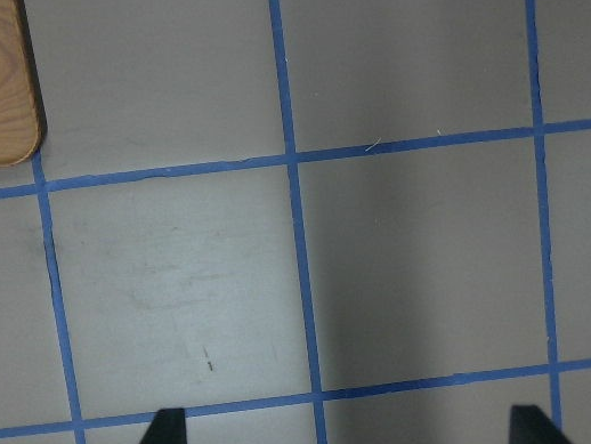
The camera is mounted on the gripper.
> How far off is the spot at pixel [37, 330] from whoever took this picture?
52.3 cm.
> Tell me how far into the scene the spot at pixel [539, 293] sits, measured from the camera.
52.3 cm.
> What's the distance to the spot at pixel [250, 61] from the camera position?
50.2 cm.
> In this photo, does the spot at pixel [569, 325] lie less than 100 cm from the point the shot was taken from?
Yes.
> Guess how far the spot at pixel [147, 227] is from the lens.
51.5 cm.
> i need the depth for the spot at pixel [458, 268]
52.1 cm.
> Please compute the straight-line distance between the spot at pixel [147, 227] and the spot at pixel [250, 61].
18.8 cm.
